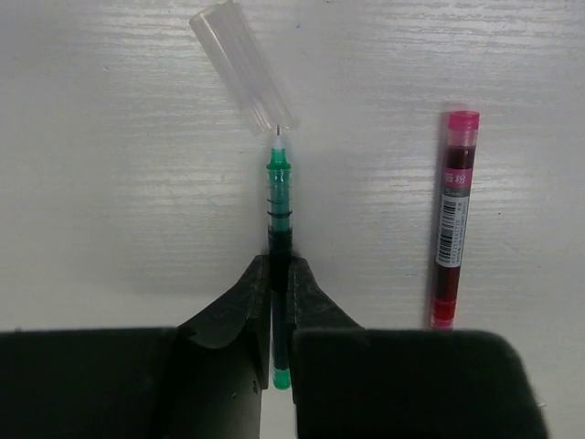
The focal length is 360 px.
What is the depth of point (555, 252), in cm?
14.5
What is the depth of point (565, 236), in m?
0.141
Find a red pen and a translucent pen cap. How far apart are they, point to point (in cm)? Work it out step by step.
Red pen: pixel (463, 123), depth ≈ 12.0 cm
Translucent pen cap: pixel (220, 26), depth ≈ 11.1 cm
Difference in the image plane ≈ 8.5 cm
Depth difference = 12.0 - 11.1 = 0.9 cm
Distance = √(difference in the image plane² + depth difference²) = √(8.5² + 0.9²) = 8.5 cm
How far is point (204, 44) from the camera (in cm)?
11.4
